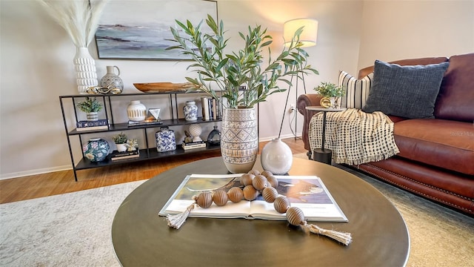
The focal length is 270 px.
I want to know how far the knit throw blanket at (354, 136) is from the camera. Roughly 1.63 m.
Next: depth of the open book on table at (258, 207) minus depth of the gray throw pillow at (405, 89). Roughly -0.90 m.
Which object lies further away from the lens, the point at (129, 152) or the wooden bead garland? The point at (129, 152).
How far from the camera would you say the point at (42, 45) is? Roughly 1.92 m.
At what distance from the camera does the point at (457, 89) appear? Roughly 1.67 m.
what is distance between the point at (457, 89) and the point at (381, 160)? Roughly 0.69 m.
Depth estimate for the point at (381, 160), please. Roughly 1.55 m.
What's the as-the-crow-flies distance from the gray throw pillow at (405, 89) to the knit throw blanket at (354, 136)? Roughly 0.47 m.
